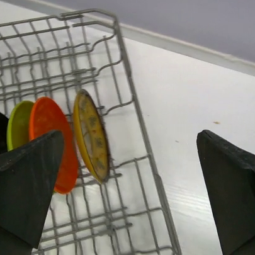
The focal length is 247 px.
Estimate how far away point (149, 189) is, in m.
0.431
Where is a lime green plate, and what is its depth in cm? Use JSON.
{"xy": [17, 123], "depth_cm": 32.6}
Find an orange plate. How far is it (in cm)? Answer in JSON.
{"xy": [50, 114], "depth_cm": 37.4}
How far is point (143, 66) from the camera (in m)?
0.510
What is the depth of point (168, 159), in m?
0.452
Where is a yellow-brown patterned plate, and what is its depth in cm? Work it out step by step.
Location: (92, 136)
Endpoints: (78, 91), (103, 181)
Span in the image = sqrt((103 - 78)^2 + (181 - 91)^2) = 93 px
True span ≈ 14.1 cm
Depth = focal length * true span / span in the image = 247 * 14.1 / 93 = 37.4 cm
